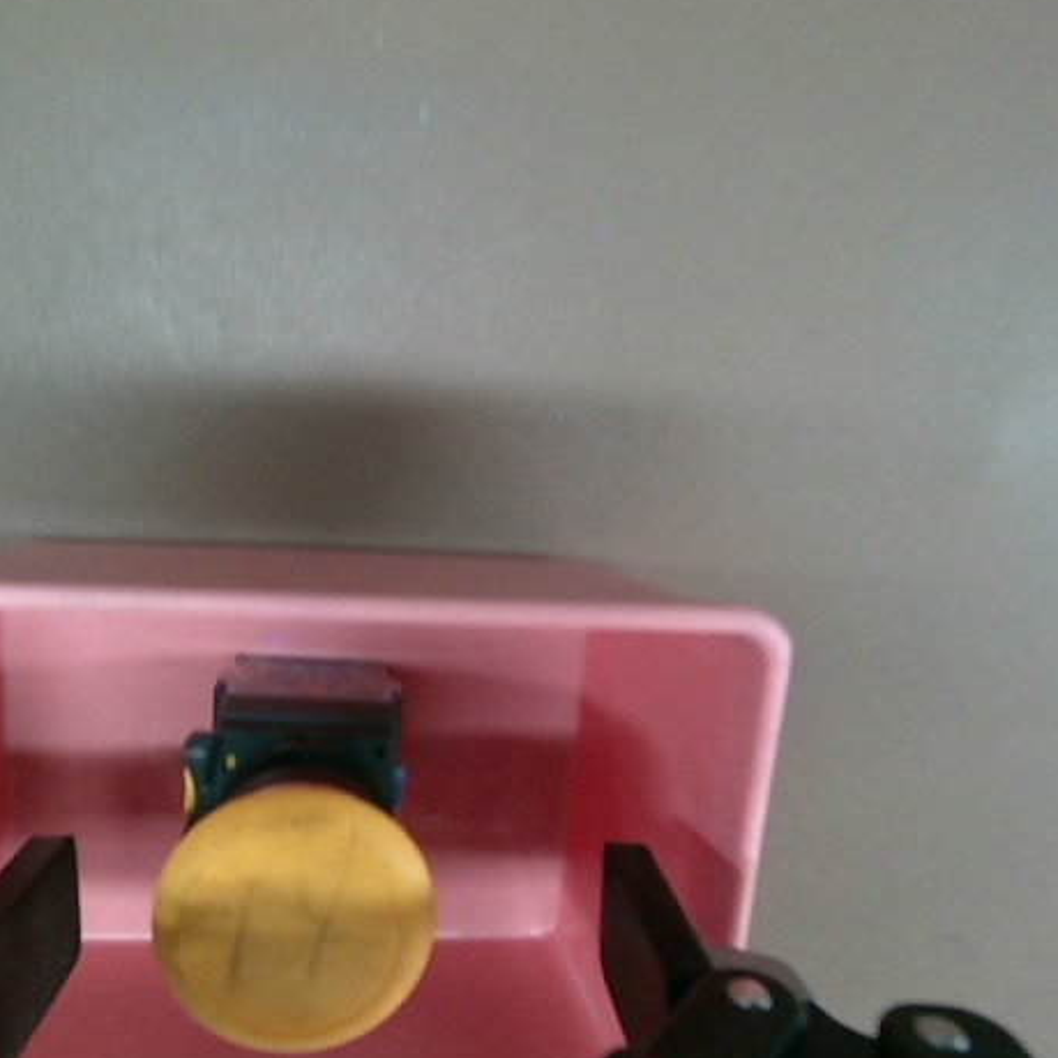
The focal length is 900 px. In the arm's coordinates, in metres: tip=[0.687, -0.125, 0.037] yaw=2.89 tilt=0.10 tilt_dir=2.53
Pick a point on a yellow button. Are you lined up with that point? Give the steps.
Yellow button: pixel (296, 904)
Where the gripper would land: (348, 865)
Offset right in the image ~ -0.009 m
Offset up in the image ~ 0.019 m (measured in the arm's xy plane; from this camera angle, the point appears below the landing spot)
Image right, in the arm's axes = (cos(yaw), sin(yaw)) = (cos(2.89), sin(2.89)) = (-0.969, 0.249)
Image up, in the arm's axes = (-sin(yaw), cos(yaw)) = (-0.249, -0.969)
Move = offset right * image right + offset up * image up = -0.009 * (-0.969, 0.249) + 0.019 * (-0.249, -0.969) = (0.004, -0.021) m
Goal = tip + move = (0.687, -0.125) + (0.004, -0.021) = (0.691, -0.146) m
Distance to move = sqrt(0.004**2 + (-0.021)**2) = 0.021 m
Lined up (within 0.02 m)? 0.021 >= 0.02, so no
